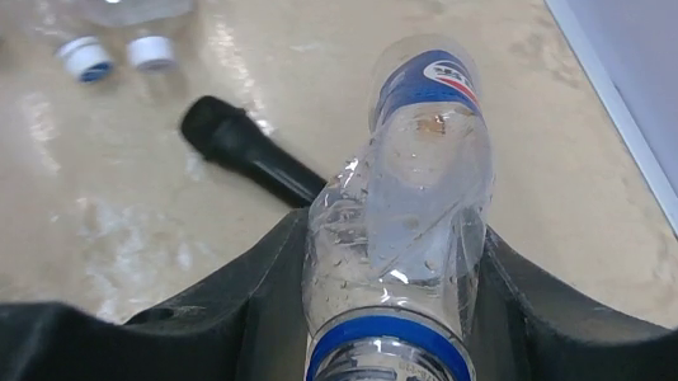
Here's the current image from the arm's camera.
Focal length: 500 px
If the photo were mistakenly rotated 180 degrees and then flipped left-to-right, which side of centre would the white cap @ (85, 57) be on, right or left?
left
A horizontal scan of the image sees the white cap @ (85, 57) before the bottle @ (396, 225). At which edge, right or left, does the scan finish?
right
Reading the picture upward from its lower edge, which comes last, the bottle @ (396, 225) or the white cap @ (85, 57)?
the white cap
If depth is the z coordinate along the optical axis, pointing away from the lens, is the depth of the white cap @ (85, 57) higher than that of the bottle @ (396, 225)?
yes
